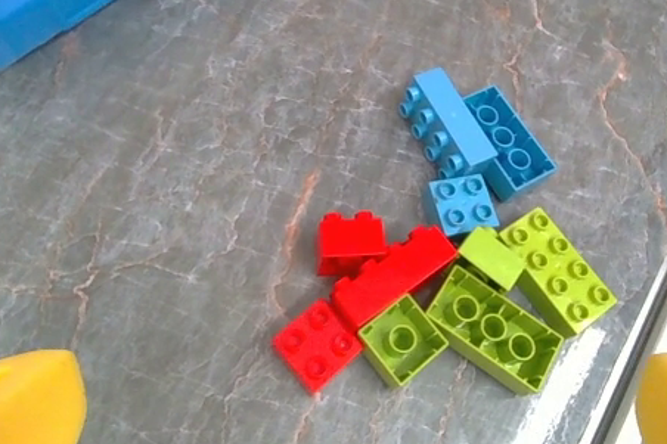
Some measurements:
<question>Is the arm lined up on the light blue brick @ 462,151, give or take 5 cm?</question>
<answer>No.</answer>
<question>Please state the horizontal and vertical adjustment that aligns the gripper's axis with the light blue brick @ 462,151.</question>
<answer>5.6 cm to the right and 5.9 cm down.</answer>
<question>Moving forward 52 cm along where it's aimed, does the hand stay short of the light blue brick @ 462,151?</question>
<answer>No.</answer>
